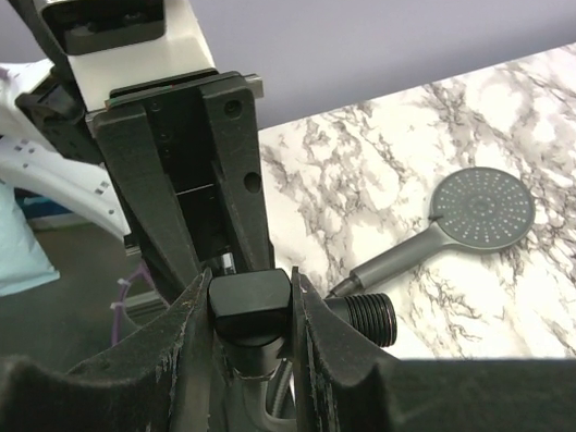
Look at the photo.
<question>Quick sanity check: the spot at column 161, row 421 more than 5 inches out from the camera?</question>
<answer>No.</answer>
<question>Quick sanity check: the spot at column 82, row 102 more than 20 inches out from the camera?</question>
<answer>No.</answer>
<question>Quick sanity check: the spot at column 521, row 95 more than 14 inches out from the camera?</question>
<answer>Yes.</answer>
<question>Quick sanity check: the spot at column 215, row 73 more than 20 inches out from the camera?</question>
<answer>No.</answer>
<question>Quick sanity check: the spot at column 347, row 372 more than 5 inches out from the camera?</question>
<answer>No.</answer>
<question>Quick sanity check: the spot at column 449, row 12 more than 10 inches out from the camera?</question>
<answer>Yes.</answer>
